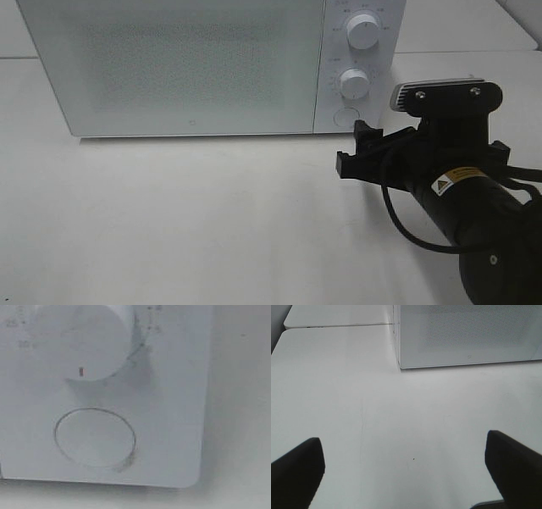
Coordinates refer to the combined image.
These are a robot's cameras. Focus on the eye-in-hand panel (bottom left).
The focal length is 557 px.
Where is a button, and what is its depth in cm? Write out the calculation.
Location: (96, 437)
Edges: (55, 430), (135, 446)
Size in pixels = √((135 - 55)² + (446 - 430)²) = 82 px
Real size ≈ 3.6 cm
Depth = focal length · real size / size in pixels = 557 · 3.6 / 82 = 24.5 cm
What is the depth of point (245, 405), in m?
0.340
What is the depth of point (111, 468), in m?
0.257
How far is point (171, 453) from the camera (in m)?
0.249
